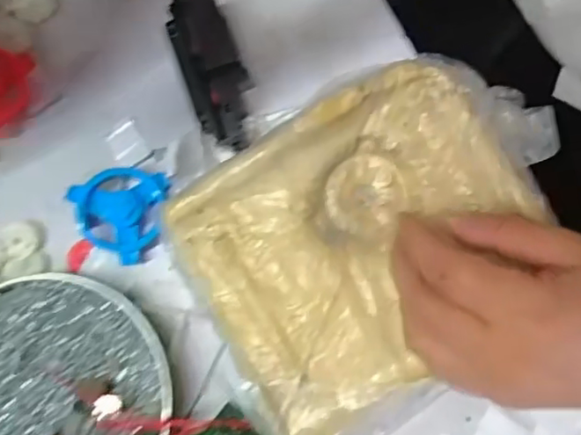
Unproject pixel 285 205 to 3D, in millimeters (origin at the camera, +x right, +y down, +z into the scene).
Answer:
(-2, -7, 328)

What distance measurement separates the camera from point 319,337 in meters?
0.318

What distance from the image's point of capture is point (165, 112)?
14.25 inches

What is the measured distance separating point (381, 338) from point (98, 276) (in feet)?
0.537

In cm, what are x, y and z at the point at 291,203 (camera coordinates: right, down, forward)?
(0.1, -0.8, 32.8)

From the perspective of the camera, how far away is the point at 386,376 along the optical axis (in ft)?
1.026

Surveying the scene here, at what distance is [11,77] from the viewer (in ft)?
1.199

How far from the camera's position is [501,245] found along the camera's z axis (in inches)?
10.59

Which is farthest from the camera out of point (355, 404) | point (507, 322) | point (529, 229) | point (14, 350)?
point (14, 350)

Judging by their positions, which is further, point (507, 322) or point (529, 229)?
point (529, 229)

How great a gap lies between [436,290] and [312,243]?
8.3 centimetres

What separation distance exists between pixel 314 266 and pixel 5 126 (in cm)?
20.5

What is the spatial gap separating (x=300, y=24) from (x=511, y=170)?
0.517 feet

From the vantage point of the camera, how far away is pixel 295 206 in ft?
1.079

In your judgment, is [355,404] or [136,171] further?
[136,171]

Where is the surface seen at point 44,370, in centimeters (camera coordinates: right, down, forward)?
(-13.2, 8.1, 34.6)

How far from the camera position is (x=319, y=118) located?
316mm

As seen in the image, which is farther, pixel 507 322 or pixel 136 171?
pixel 136 171

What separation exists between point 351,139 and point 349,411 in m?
0.142

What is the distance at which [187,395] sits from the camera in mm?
348

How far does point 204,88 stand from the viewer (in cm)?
34.7

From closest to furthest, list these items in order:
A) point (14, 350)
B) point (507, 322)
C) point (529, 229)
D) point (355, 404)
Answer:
point (507, 322), point (529, 229), point (355, 404), point (14, 350)

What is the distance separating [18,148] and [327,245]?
199 millimetres
